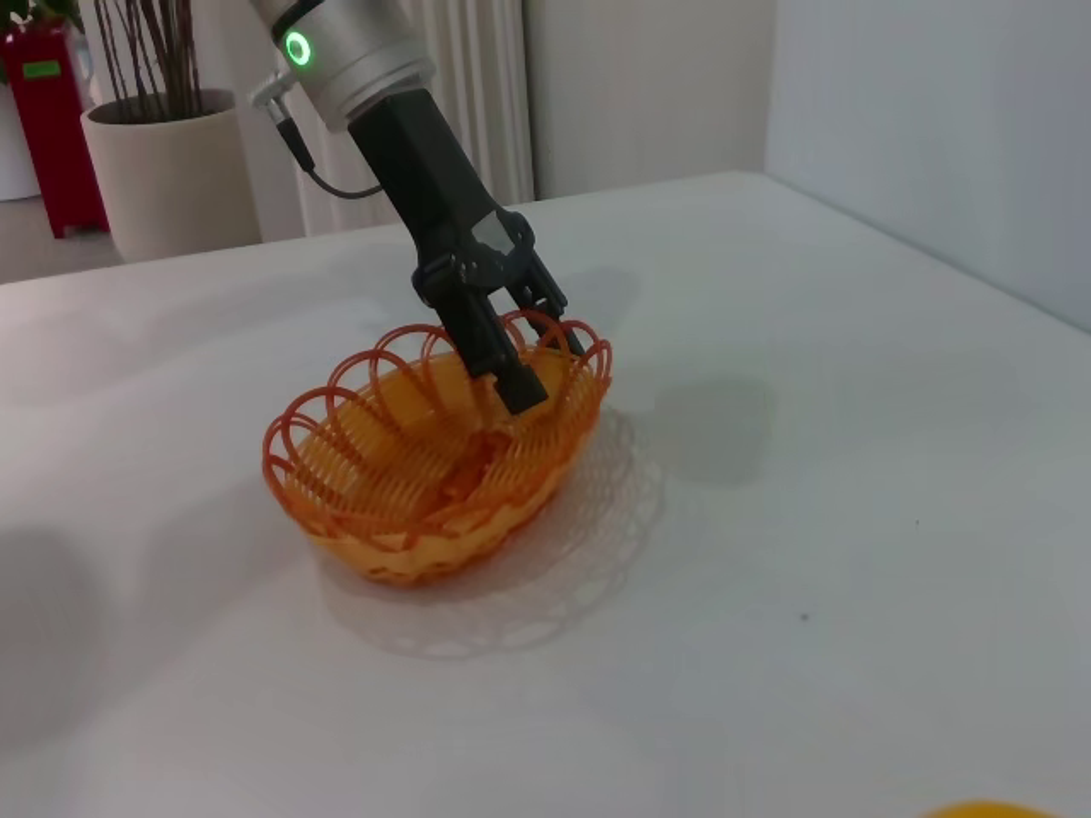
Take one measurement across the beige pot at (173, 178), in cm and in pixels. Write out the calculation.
Real span ~ 28.2 cm
Opposite edges: (101, 189), (245, 160)
Apparent span = sqrt((245 - 101)**2 + (189 - 160)**2) = 147 px
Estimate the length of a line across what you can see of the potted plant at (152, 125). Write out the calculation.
Real span ~ 27.1 cm
Opposite edges: (88, 138), (233, 110)
Apparent span = sqrt((233 - 88)**2 + (138 - 110)**2) = 148 px
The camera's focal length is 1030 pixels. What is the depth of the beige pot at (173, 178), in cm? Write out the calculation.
Distance = focal length * real span / apparent span = 1030 * 28.2 / 147 = 197.6 cm
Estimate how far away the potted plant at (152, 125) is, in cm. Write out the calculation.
Distance = focal length * real span / apparent span = 1030 * 27.1 / 148 = 188.6 cm
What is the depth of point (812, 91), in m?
0.743
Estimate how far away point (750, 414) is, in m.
0.484
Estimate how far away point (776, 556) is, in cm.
38.8
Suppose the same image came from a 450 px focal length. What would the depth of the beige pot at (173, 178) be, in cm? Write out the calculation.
Distance = focal length * real span / apparent span = 450 * 28.2 / 147 = 86.3 cm
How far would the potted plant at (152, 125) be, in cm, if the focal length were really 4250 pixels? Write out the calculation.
Distance = focal length * real span / apparent span = 4250 * 27.1 / 148 = 778.2 cm
